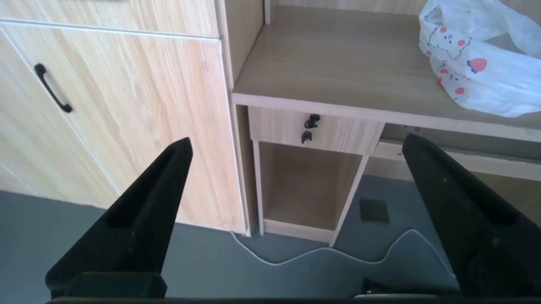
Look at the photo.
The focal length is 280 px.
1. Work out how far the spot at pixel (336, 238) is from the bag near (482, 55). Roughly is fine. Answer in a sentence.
From the spot at pixel (336, 238) to the bag near (482, 55) it is 721mm.
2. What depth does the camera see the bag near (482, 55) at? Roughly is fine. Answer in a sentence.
In camera coordinates, the bag near (482, 55) has a depth of 490mm.
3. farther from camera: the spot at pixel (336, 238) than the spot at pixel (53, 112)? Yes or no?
Yes.
